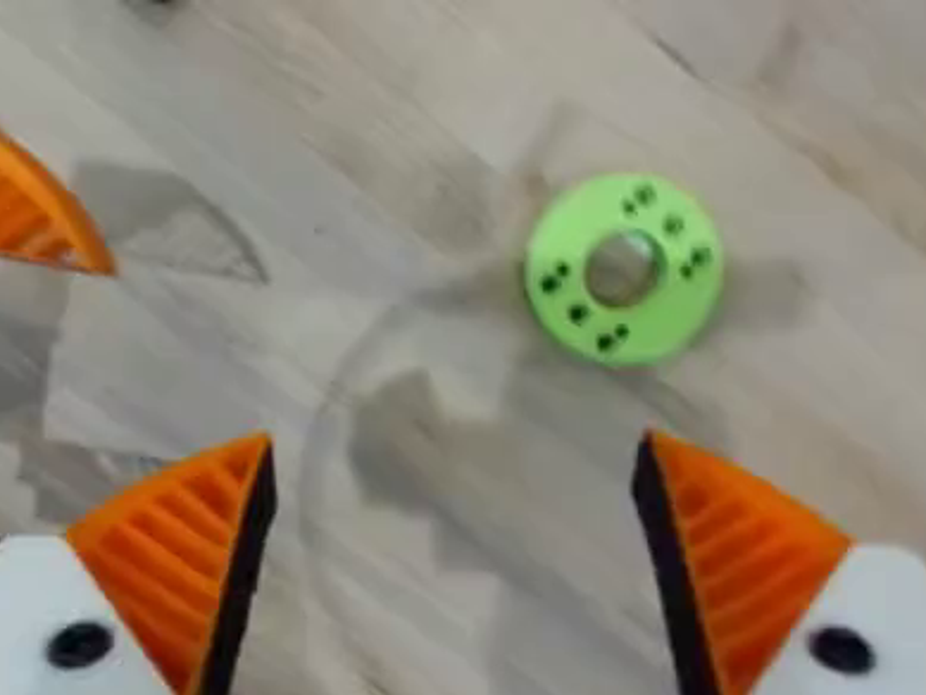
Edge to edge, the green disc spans 8.8 centimetres.
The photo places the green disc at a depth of 41.4 centimetres.
